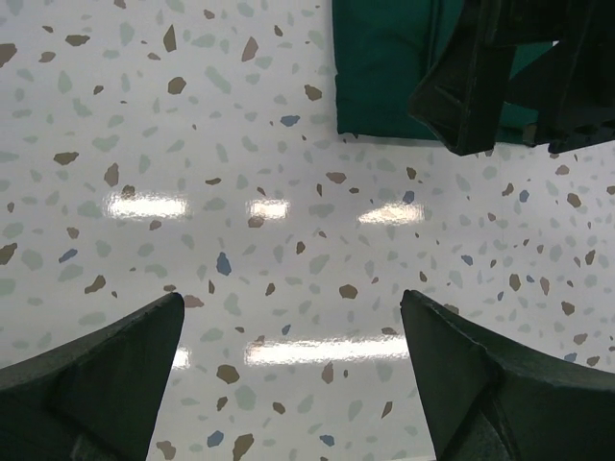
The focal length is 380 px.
The TCP must translate sideways to align with the green cloth at (387, 40), by 0.082 m right.
From the lens, the green cloth at (387, 40) is about 0.363 m away.
